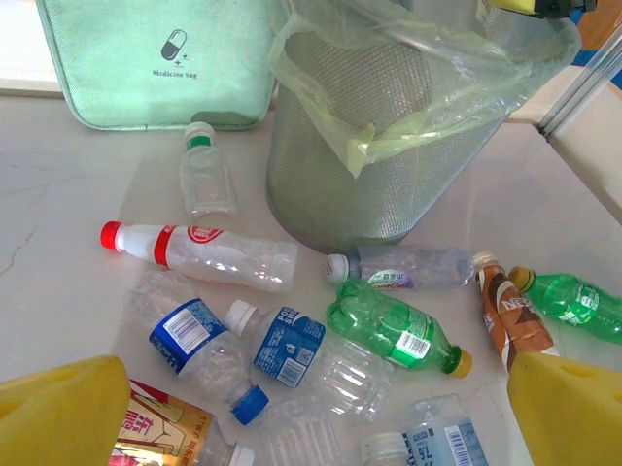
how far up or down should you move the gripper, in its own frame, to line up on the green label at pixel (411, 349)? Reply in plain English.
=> The TCP, moving up or down in gripper coordinates to center on the green label at pixel (411, 349), needs to go 19.2 centimeters down.
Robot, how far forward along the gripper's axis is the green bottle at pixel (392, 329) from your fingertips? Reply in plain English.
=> To be level with the green bottle at pixel (392, 329), the gripper must still advance 22.7 centimeters.
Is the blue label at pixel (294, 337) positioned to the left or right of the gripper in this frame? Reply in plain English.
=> The blue label at pixel (294, 337) is positioned to the gripper's left.
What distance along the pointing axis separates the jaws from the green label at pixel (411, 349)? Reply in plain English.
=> The along-axis distance from the fingertips to the green label at pixel (411, 349) works out to 21.8 centimeters.
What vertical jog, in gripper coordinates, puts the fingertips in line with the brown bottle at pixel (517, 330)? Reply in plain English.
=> The TCP, moving up or down in the tool frame to center on the brown bottle at pixel (517, 330), needs to go 20.3 centimeters down.
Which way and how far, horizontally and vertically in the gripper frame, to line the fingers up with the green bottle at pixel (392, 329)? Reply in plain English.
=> Aligning the claw with the green bottle at pixel (392, 329) in the tool frame takes 7.6 centimeters right and 17.5 centimeters down.
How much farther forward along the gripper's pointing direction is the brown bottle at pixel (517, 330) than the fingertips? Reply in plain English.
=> The approach depth from the fingertips to the brown bottle at pixel (517, 330) is about 25.8 centimeters.
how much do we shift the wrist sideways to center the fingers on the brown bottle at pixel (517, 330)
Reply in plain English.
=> I need to move sideways to line up with the brown bottle at pixel (517, 330), and the move is 22.1 centimeters right.
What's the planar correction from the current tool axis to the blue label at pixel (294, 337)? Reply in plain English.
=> In the gripper frame, pointing the fingers straight at the blue label at pixel (294, 337) calls for a shift of 1.7 centimeters left and 15.5 centimeters down.
